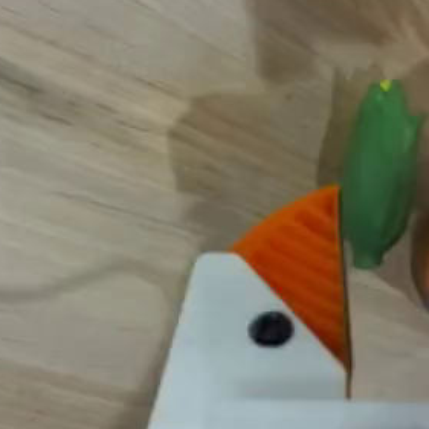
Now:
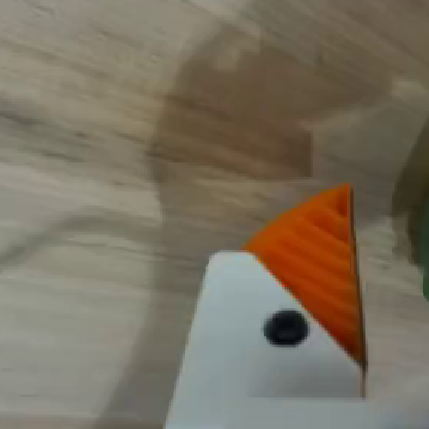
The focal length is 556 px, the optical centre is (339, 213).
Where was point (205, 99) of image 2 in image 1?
[162, 82]
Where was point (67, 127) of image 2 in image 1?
[62, 96]
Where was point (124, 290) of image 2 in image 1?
[98, 243]
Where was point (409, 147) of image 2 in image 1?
[326, 133]
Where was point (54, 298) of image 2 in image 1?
[42, 243]
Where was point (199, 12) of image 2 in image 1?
[157, 17]
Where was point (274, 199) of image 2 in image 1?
[218, 170]
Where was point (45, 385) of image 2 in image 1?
[28, 331]
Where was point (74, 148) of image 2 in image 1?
[65, 113]
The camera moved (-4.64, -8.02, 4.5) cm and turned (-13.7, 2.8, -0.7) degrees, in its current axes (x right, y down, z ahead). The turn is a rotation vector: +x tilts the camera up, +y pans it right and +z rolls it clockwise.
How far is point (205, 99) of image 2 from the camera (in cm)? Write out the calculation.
Match in image 1: (162, 82)
Lens distortion: small
Without the rotation = (162, 82) rotated by (13.7, -2.8, 0.7) degrees = (116, -76)
Shift in y = -76 - 99 = -175 px
Pixels from centre = -76 - 213 = -289 px
Depth = (focal length * move down - pixels from centre * move ahead) / shift = (556 * (-8.02) - (-289) * 4.5) / (-175) = (-4459.12 - (-1300.5)) / (-175) = -3158.62 / (-175) = 18.0 cm
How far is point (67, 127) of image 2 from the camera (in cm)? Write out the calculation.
Match in image 1: (62, 96)
Lens distortion: small
Without the rotation = (62, 96) rotated by (13.7, -2.8, 0.7) degrees = (3, -63)
Shift in y = -63 - 127 = -190 px
Pixels from centre = -63 - 213 = -276 px
Depth = (focal length * move down - pixels from centre * move ahead) / shift = (556 * (-8.02) - (-276) * 4.5) / (-190) = (-4459.12 - (-1242)) / (-190) = -3217.12 / (-190) = 16.9 cm
